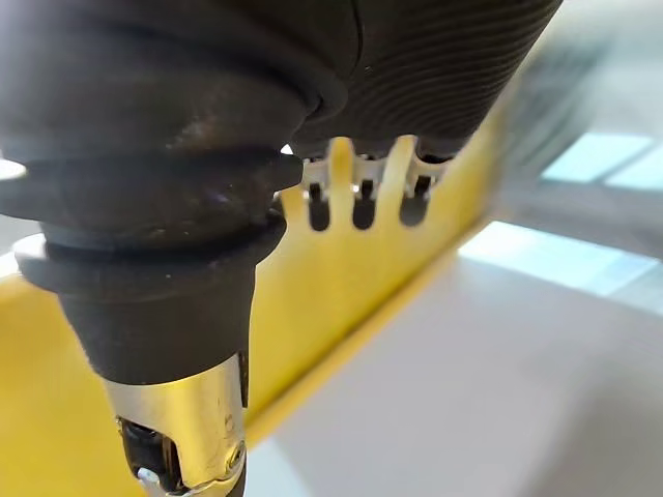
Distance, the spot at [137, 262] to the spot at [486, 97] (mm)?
Around 83 millimeters, point to point.
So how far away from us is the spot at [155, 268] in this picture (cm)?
5.3 centimeters or so.
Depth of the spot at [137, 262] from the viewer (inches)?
Around 2.1 inches.
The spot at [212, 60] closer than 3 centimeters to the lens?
no
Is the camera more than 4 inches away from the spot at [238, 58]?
no
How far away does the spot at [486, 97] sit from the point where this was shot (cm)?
Looks like 7.5 centimeters.
